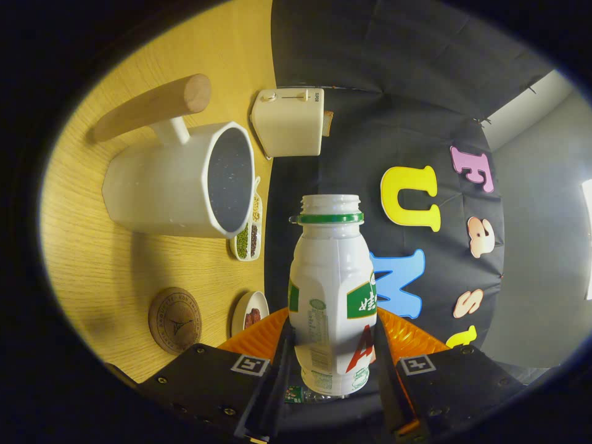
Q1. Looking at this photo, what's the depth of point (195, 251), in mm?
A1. around 232 mm

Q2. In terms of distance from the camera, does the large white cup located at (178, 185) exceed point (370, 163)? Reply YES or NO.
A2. NO

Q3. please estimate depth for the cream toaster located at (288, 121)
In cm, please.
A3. around 36.7 cm

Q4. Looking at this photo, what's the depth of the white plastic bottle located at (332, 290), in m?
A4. around 0.093 m

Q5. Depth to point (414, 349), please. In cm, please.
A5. around 6.9 cm

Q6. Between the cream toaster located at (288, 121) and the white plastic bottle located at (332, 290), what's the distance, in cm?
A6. around 38.8 cm

